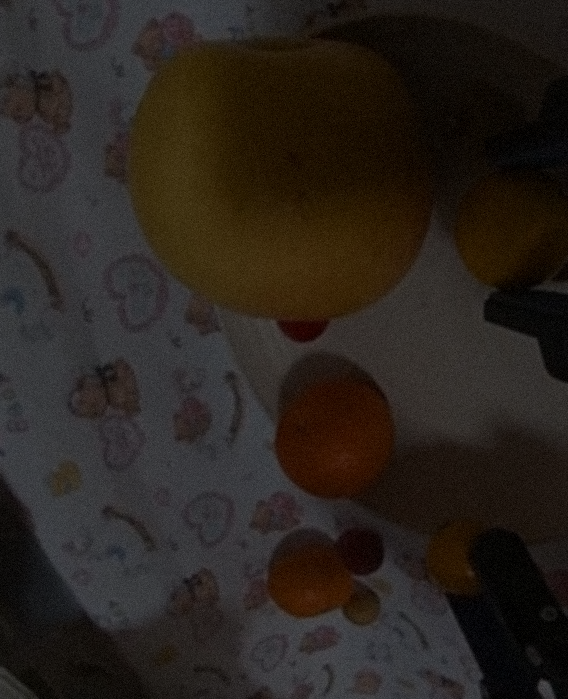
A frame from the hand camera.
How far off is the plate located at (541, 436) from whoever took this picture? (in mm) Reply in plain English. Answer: Its depth is about 176 mm.
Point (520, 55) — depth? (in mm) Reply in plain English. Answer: Around 108 mm.
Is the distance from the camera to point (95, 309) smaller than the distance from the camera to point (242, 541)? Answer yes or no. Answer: Yes.
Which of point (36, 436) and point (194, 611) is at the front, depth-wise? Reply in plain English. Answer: Point (36, 436), it seems.
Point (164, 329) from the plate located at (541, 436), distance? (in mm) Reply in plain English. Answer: It comes to 173 mm.
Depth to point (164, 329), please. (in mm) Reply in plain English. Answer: Depth: 255 mm.
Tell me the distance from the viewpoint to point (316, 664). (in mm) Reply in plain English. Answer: 370 mm, roughly.
